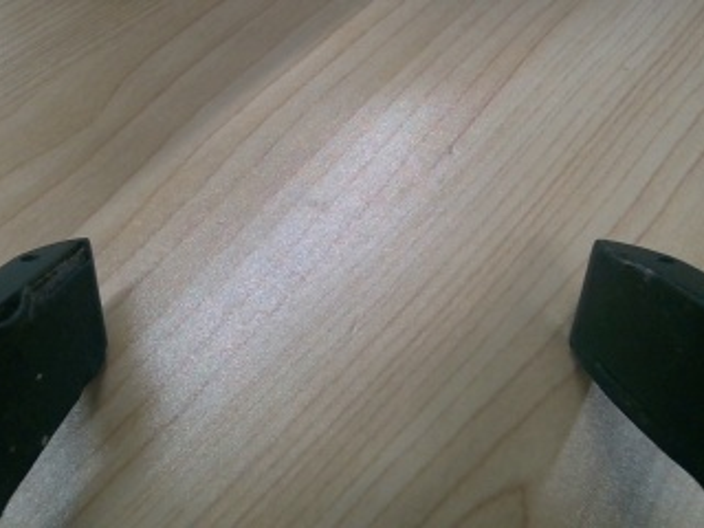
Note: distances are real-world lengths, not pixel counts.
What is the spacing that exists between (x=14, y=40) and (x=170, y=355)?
10.0 cm

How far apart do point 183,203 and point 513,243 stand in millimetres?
77

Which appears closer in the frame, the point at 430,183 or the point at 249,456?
the point at 249,456

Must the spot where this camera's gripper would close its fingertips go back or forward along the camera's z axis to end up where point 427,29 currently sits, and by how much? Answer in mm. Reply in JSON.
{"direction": "forward", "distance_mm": 24}

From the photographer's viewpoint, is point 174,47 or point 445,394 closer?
point 445,394

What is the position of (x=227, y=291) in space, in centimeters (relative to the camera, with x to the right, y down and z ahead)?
(-2.7, 0.6, 10.2)

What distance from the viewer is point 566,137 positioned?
0.126m

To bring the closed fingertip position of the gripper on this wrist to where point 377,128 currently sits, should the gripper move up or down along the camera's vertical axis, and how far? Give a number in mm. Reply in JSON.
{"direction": "up", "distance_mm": 36}

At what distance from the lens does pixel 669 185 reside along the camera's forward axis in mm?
124

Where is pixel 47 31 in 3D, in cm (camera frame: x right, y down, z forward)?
(-8.4, -6.4, 12.4)

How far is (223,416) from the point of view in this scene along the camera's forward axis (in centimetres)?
9.3

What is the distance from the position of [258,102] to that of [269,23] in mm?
28

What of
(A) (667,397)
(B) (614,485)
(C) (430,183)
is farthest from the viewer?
(C) (430,183)

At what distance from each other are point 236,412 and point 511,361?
0.189 ft

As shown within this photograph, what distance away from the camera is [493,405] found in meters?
0.099

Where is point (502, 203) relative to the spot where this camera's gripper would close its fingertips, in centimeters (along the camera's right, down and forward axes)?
(3.6, -1.6, 0.5)

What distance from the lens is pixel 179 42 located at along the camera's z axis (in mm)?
127

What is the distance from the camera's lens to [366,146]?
119mm

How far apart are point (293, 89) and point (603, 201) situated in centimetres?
8.2

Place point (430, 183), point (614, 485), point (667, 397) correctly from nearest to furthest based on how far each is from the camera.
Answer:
1. point (667, 397)
2. point (614, 485)
3. point (430, 183)

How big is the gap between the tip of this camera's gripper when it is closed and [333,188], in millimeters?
21

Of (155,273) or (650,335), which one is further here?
(155,273)

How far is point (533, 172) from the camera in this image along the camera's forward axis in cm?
12.1

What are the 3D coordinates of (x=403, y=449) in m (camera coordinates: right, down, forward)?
(0.010, 0.036, 0.094)

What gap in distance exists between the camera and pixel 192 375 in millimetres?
95

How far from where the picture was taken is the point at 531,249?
0.113 m

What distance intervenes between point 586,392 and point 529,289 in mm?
24
